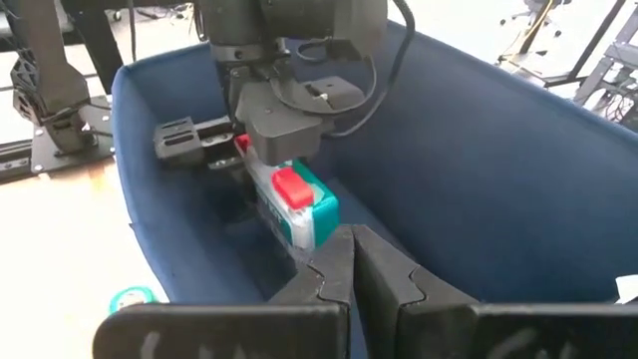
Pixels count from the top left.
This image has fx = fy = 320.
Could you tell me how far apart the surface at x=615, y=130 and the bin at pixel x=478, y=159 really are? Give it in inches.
4.1 inches
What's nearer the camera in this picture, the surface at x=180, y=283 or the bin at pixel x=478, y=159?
the surface at x=180, y=283
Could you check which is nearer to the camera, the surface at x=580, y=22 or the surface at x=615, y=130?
the surface at x=615, y=130
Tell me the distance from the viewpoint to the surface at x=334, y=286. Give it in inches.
2.6 inches
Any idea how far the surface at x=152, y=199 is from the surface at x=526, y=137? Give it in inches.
11.4 inches
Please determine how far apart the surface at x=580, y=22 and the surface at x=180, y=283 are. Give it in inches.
169.9 inches
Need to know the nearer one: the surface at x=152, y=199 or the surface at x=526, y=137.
the surface at x=152, y=199
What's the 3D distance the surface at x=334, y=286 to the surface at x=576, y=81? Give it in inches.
146.9 inches
